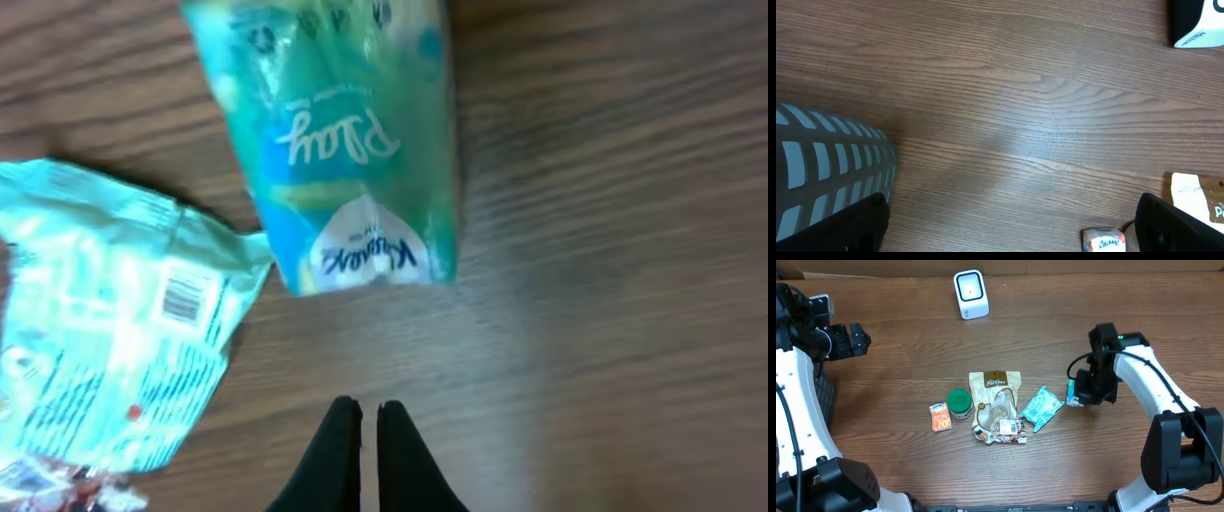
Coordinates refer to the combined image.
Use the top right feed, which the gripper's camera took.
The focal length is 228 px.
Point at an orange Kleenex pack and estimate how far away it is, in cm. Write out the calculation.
Position in the image: (1104, 240)
Edges: (1081, 239), (1125, 239)
Span in pixels = 1125 - 1081 = 44 px
True span ≈ 5.8 cm
Depth = focal length × true span / span in pixels = 228 × 5.8 / 44 = 30.1 cm
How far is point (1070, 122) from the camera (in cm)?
34.1
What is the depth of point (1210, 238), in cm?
6.1
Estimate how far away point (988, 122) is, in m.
0.34
